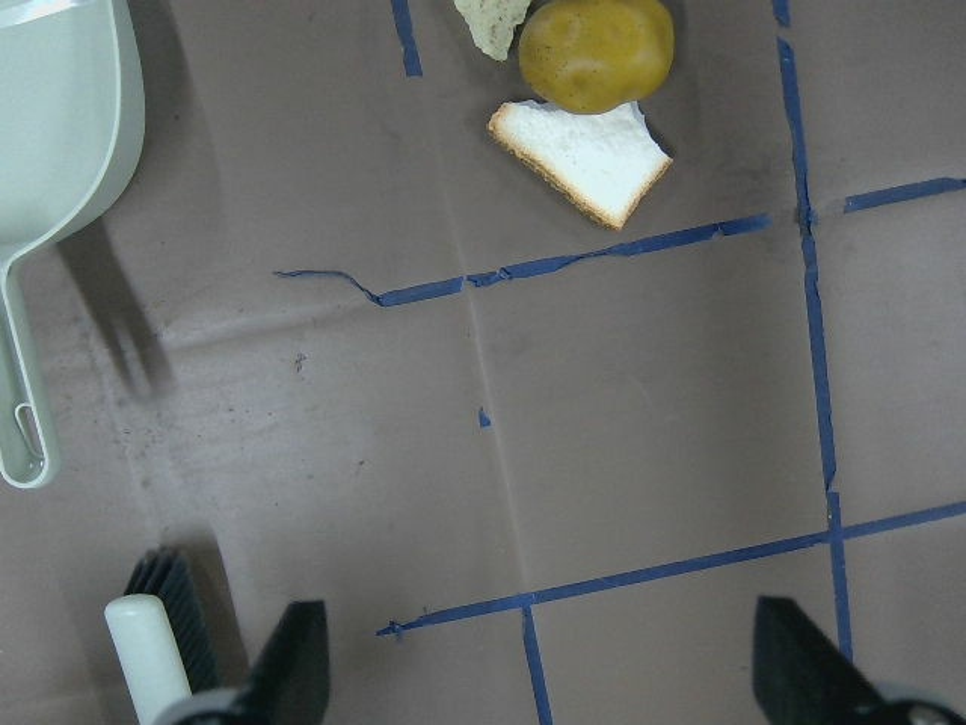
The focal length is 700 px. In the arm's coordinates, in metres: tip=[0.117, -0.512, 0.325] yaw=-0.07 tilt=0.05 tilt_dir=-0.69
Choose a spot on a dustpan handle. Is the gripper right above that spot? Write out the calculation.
Dustpan handle: at (27, 438)
Going straight down, the gripper lands at: (486, 380)
Offset right in the image: about -0.270 m
Offset up in the image: about -0.015 m
Image right, in the arm's axes = (cos(yaw), sin(yaw)) = (cos(-0.07), sin(-0.07)) = (0.998, -0.070)
Image up, in the arm's axes = (-sin(yaw), cos(yaw)) = (0.070, 0.998)
Move = offset right * image right + offset up * image up = -0.270 * (0.998, -0.070) + (-0.015) * (0.070, 0.998) = (-0.271, 0.004) m
Target = tip + move = (0.117, -0.512) + (-0.271, 0.004) = (-0.154, -0.508) m
Length of the move = sqrt((-0.271)^2 + 0.004^2) = 0.271 m
Lined up (within 0.02 m)? 0.271 >= 0.02, so no
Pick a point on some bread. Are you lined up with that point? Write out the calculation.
Bread: at (601, 159)
Going straight down, the gripper lands at: (486, 380)
Offset right in the image: about 0.075 m
Offset up in the image: about 0.145 m
Image right, in the arm's axes = (cos(yaw), sin(yaw)) = (cos(-0.07), sin(-0.07)) = (0.998, -0.070)
Image up, in the arm's axes = (-sin(yaw), cos(yaw)) = (0.070, 0.998)
Move = offset right * image right + offset up * image up = 0.075 * (0.998, -0.070) + 0.145 * (0.070, 0.998) = (0.085, 0.139) m
Target = tip + move = (0.117, -0.512) + (0.085, 0.139) = (0.202, -0.373) m
Length of the move = sqrt(0.085^2 + 0.139^2) = 0.163 m
Lined up (within 0.02 m)? 0.163 >= 0.02, so no
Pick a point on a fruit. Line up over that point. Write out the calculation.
Fruit: at (595, 56)
Going straight down, the gripper lands at: (486, 380)
Offset right in the image: about 0.063 m
Offset up in the image: about 0.195 m
Image right, in the arm's axes = (cos(yaw), sin(yaw)) = (cos(-0.07), sin(-0.07)) = (0.998, -0.070)
Image up, in the arm's axes = (-sin(yaw), cos(yaw)) = (0.070, 0.998)
Move = offset right * image right + offset up * image up = 0.063 * (0.998, -0.070) + 0.195 * (0.070, 0.998) = (0.077, 0.190) m
Target = tip + move = (0.117, -0.512) + (0.077, 0.190) = (0.194, -0.322) m
Length of the move = sqrt(0.077^2 + 0.190^2) = 0.205 m
Lined up to begin with (within 0.02 m)? 0.205 >= 0.02, so no
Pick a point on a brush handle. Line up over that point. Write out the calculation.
Brush handle: at (139, 626)
Going straight down, the gripper lands at: (486, 380)
Offset right in the image: about -0.227 m
Offset up in the image: about -0.145 m
Image right, in the arm's axes = (cos(yaw), sin(yaw)) = (cos(-0.07), sin(-0.07)) = (0.998, -0.070)
Image up, in the arm's axes = (-sin(yaw), cos(yaw)) = (0.070, 0.998)
Move = offset right * image right + offset up * image up = -0.227 * (0.998, -0.070) + (-0.145) * (0.070, 0.998) = (-0.237, -0.129) m
Target = tip + move = (0.117, -0.512) + (-0.237, -0.129) = (-0.120, -0.641) m
Length of the move = sqrt((-0.237)^2 + (-0.129)^2) = 0.270 m
Lined up to begin with (within 0.02 m)? 0.270 >= 0.02, so no
